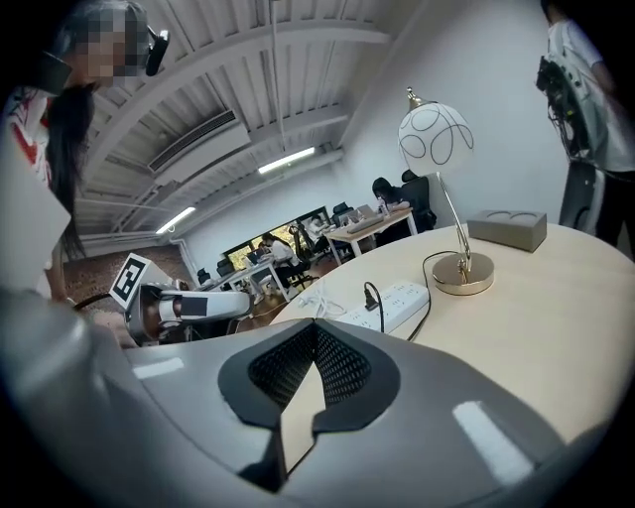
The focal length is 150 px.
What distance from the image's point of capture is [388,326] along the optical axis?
24.1 centimetres

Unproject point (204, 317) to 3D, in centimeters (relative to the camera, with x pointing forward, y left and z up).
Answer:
(12.9, 12.1, -7.2)

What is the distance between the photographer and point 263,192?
388.0 centimetres

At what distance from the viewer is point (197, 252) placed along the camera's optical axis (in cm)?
386.0

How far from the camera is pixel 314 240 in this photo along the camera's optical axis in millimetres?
3717

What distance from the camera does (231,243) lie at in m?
3.96

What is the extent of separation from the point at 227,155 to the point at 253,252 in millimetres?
1859

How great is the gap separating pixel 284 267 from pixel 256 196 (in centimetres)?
260.3

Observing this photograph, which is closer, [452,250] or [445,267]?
[445,267]

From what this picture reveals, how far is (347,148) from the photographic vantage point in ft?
10.28

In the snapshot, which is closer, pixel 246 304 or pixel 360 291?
pixel 246 304

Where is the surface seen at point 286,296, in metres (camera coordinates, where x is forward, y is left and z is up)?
(2.252, 0.499, -0.733)

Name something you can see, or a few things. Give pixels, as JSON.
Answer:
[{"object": "small grey box", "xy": [506, 230]}]

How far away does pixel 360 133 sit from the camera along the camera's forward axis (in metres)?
2.40

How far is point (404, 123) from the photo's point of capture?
177 mm

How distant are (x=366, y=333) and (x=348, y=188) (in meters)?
4.26

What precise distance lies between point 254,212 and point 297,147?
6.772 feet
